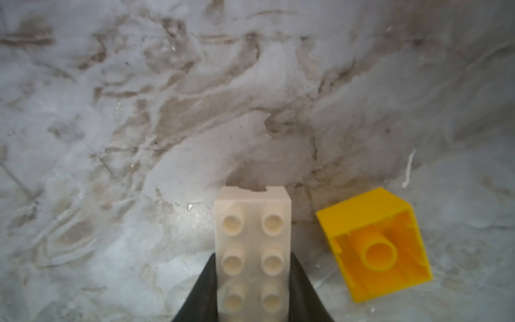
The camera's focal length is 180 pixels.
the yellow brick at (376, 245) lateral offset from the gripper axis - 2.0 in to the right
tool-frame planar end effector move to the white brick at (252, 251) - 0.0 in to the left, 0.9 in up
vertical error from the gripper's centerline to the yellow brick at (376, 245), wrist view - 1.0 in up
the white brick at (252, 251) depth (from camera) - 2.9 in
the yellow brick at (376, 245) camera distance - 2.9 in
